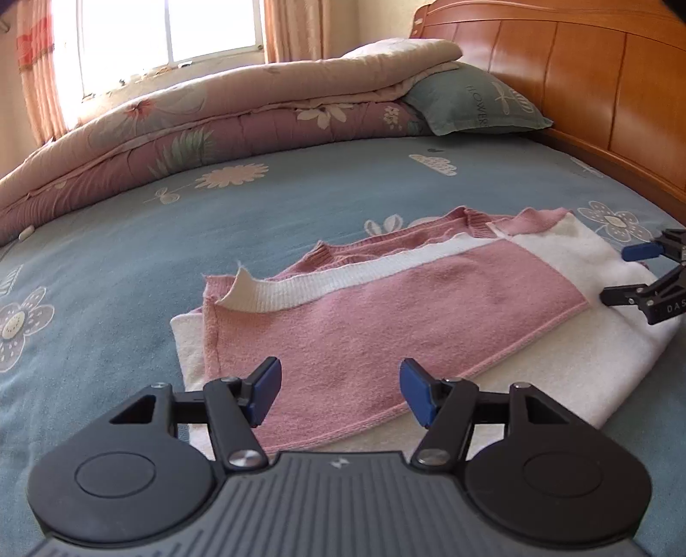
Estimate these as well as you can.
<question>Depth estimate for the point at (316, 369), please. Answer in m. Answer in JSON.</question>
<answer>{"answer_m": 0.217}</answer>
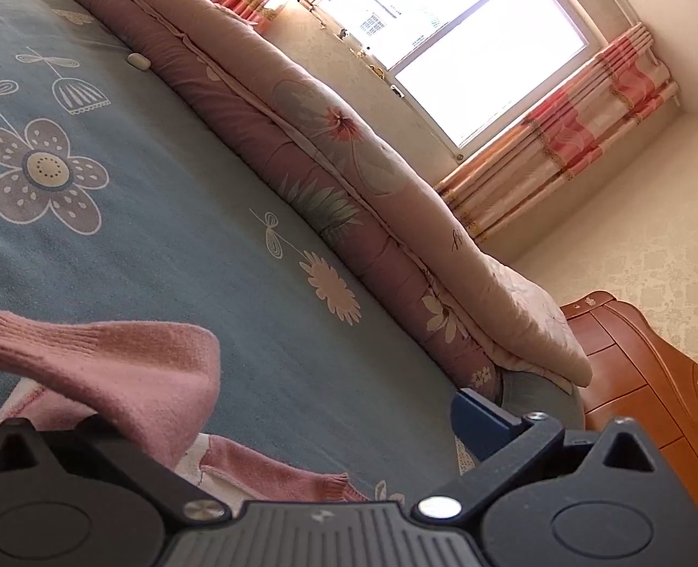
<question>Depth estimate for the point at (330, 278), please. Answer in m. Answer in JSON.</question>
<answer>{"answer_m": 0.703}</answer>
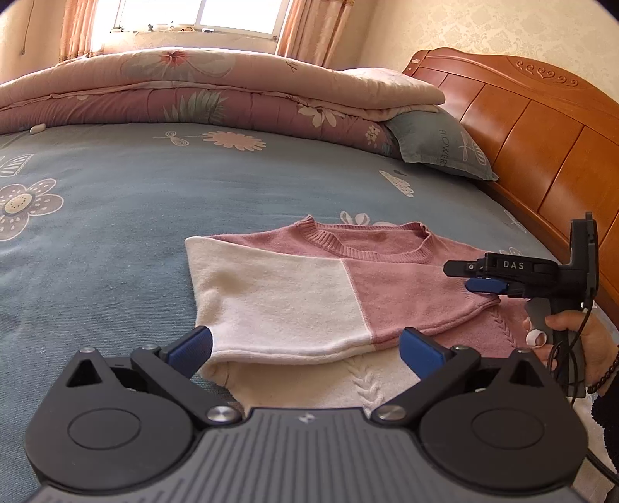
<question>Depth estimate for the point at (398, 20), please. Answer in m. Answer in JSON.</question>
<answer>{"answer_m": 1.494}</answer>
